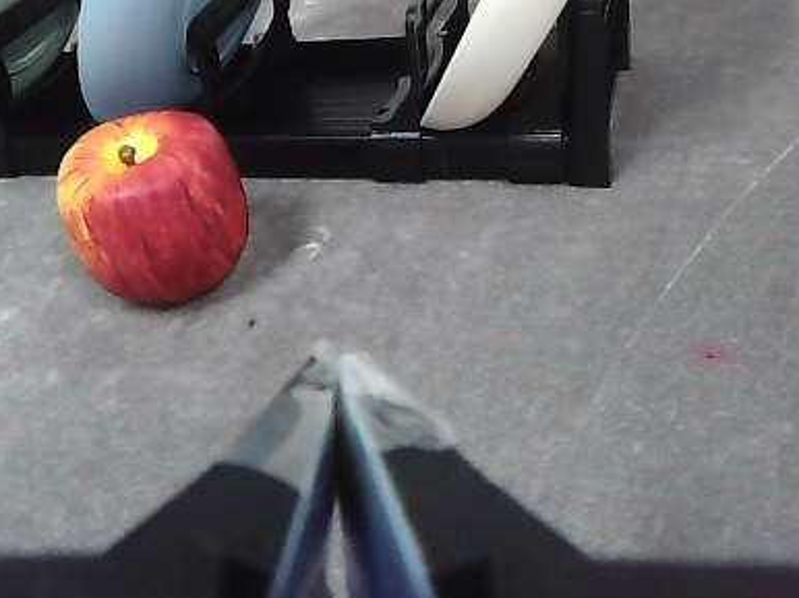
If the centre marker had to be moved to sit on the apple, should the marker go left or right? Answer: left
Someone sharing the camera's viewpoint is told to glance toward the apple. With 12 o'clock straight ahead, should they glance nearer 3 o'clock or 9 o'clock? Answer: 9 o'clock
